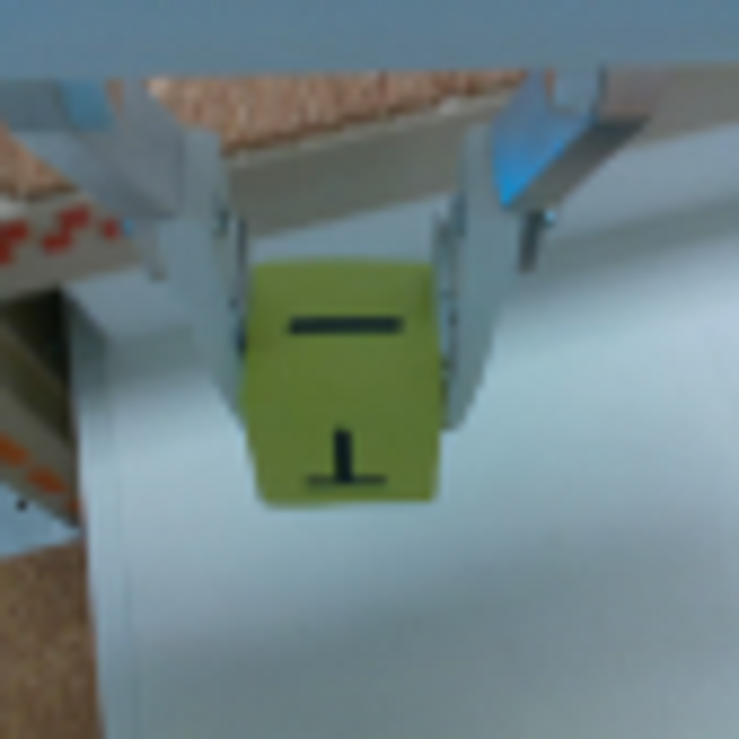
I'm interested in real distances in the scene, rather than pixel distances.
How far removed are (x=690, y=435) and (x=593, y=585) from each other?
60 mm

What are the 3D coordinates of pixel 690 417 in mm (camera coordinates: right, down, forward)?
(104, 16, 309)

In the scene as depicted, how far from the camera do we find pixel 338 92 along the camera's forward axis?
235 mm

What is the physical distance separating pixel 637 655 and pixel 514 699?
4.0cm

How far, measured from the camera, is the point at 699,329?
323 millimetres

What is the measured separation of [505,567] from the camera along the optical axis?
0.30 meters

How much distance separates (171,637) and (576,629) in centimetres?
12.8

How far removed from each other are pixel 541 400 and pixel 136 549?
0.478 ft

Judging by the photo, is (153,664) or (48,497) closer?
(153,664)

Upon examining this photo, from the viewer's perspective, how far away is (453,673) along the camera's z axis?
0.29m

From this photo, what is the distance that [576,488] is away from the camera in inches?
11.99

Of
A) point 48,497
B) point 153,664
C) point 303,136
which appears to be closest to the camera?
point 303,136

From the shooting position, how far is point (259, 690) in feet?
0.94

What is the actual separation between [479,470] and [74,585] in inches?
8.48

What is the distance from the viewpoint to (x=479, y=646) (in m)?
0.29

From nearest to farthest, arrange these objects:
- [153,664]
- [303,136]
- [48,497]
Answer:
1. [303,136]
2. [153,664]
3. [48,497]

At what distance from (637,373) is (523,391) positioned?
39 mm

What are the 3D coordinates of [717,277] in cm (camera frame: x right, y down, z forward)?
(12.0, -3.3, 33.0)

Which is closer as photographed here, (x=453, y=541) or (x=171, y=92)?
(x=171, y=92)

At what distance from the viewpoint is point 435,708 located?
0.28 meters

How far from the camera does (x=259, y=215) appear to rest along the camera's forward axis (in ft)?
0.85

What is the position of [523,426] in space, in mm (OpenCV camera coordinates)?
(49, 19, 315)

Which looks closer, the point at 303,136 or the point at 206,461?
the point at 303,136
